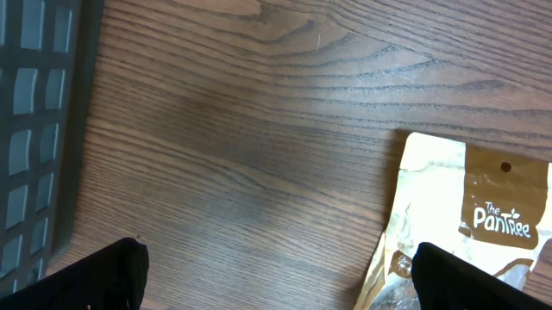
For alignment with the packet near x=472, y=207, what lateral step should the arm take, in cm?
13.4 centimetres right

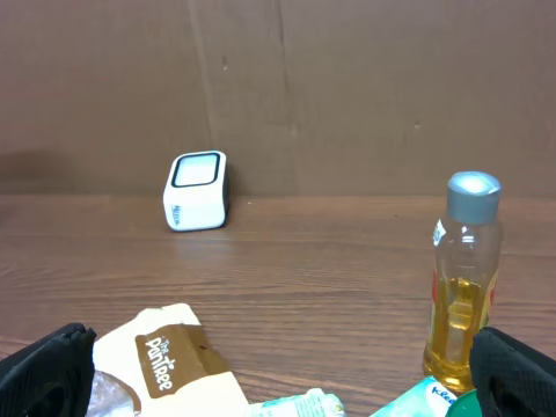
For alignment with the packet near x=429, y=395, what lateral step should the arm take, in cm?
9.3 centimetres right

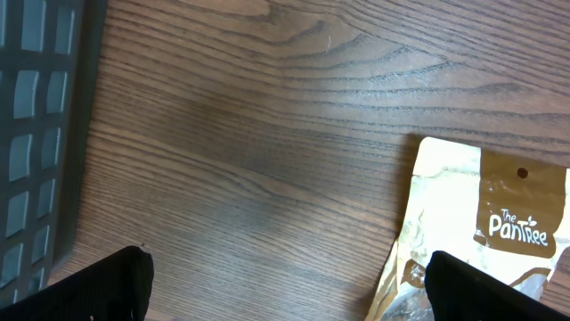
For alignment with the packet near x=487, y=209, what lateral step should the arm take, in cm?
13.5 centimetres right

